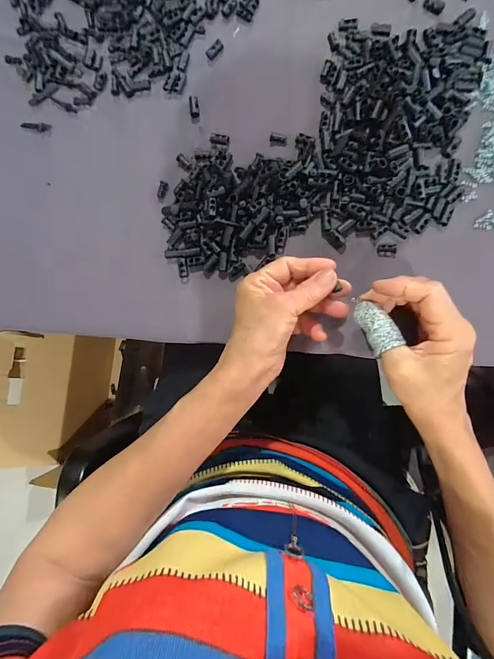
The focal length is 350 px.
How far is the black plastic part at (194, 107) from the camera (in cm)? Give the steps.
Opposite edges: (193, 95), (195, 119)
True size ≈ 2.4 cm
Size in pixels = √((195 − 193)² + (119 − 95)²) = 24 px
Distance from the camera = focal length × true size ÷ size in pixels = 350 × 2.4 ÷ 24 = 35.0 cm
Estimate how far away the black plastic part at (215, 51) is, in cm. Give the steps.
Opposite edges: (222, 42), (207, 58)
True size ≈ 2.2 cm
Size in pixels = √((222 − 207)² + (58 − 42)²) = 22 px
Distance from the camera = focal length × true size ÷ size in pixels = 350 × 2.2 ÷ 22 = 35.0 cm
